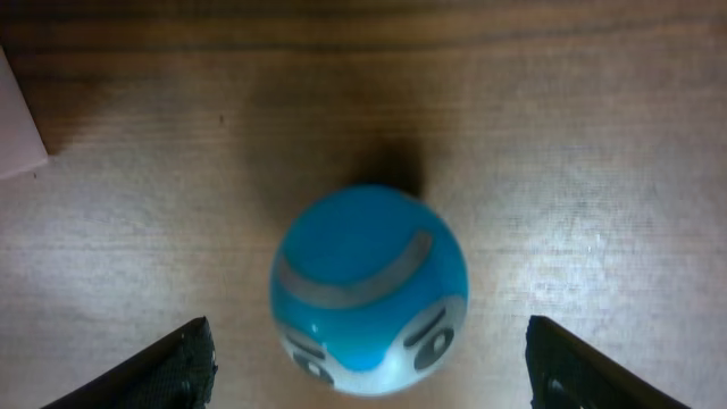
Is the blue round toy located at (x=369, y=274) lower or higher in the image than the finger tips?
higher
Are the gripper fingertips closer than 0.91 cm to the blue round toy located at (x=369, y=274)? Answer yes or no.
no
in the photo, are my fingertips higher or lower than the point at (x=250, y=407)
higher
